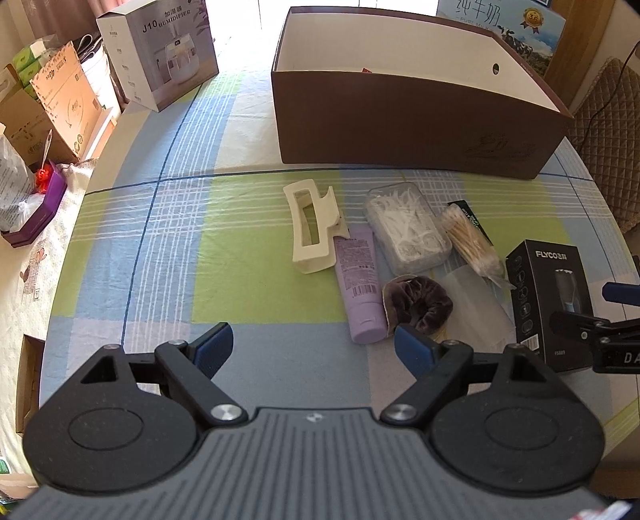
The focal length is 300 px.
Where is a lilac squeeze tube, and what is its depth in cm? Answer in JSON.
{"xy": [358, 286], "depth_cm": 23.0}
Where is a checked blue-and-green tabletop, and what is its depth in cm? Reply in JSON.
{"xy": [168, 248], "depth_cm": 27.7}
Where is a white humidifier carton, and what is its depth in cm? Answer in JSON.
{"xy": [160, 52], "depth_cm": 31.5}
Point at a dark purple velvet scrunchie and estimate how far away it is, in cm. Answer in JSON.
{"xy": [418, 306], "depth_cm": 21.3}
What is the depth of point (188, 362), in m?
0.08
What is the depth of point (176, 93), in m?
0.39
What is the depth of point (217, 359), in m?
0.12
